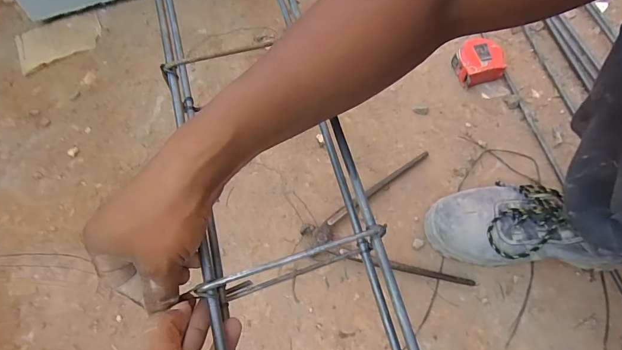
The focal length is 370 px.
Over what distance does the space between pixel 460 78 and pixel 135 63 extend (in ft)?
1.91

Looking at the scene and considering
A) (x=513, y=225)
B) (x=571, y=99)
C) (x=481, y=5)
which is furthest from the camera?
(x=571, y=99)

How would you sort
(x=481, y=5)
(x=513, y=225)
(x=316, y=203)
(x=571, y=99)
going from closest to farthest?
(x=481, y=5), (x=513, y=225), (x=316, y=203), (x=571, y=99)

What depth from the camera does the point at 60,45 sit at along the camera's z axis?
658mm

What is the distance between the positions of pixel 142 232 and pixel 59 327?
38.7cm

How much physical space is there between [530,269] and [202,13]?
2.276 ft

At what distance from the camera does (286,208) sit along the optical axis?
1.802ft

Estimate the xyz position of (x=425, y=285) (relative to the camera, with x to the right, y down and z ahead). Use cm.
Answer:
(15.7, 15.2, 50.3)

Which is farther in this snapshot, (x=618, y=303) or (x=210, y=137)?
(x=618, y=303)

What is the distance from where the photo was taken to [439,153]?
1.891 feet

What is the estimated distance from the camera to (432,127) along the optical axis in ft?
1.98

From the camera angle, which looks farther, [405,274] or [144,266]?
[405,274]

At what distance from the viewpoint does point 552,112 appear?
61.2cm

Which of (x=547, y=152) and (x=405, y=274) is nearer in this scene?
(x=405, y=274)

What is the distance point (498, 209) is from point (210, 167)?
1.362 feet

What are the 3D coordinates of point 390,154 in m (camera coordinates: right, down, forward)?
(0.126, -0.032, 0.583)

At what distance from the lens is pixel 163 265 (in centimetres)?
21.9

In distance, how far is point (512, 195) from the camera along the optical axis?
0.51 m

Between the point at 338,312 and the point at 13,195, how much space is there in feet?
1.68

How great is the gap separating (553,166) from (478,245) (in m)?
0.21

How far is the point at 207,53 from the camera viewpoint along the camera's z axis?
0.65m

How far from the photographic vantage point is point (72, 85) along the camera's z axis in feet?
2.08

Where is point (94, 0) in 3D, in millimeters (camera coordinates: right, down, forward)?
(-408, -328, 684)
